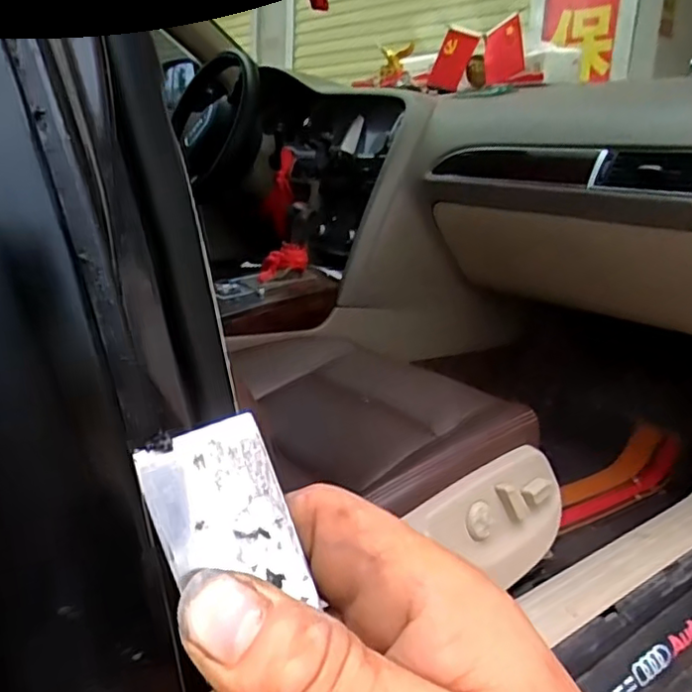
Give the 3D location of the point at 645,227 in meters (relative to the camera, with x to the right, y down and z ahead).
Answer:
(0.395, -0.156, 0.841)

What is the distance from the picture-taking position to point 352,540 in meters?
0.15

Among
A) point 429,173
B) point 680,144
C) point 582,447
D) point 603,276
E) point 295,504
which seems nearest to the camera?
point 295,504

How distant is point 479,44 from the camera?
3.959 ft

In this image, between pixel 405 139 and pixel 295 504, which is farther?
pixel 405 139

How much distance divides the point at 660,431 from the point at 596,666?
694 millimetres

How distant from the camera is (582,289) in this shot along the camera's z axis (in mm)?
1044

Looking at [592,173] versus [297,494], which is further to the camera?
[592,173]

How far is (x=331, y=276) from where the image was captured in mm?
1225

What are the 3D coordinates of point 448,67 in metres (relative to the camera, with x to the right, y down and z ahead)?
(0.202, -0.547, 1.258)

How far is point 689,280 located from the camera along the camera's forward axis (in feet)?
2.71

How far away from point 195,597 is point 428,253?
108.0cm

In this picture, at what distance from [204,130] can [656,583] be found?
120.5 centimetres

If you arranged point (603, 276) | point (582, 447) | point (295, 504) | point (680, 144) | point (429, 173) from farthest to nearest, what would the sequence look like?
point (582, 447)
point (429, 173)
point (603, 276)
point (680, 144)
point (295, 504)

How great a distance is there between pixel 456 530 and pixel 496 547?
5.9 centimetres

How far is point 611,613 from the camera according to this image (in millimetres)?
699

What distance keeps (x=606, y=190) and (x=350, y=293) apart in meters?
0.49

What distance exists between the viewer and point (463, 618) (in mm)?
139

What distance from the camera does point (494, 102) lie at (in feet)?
3.69

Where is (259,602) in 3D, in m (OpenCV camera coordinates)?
(-0.019, 0.056, 0.140)

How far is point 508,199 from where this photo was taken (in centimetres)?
103.4

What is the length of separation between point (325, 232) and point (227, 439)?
4.074 ft

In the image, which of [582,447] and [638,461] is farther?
[582,447]
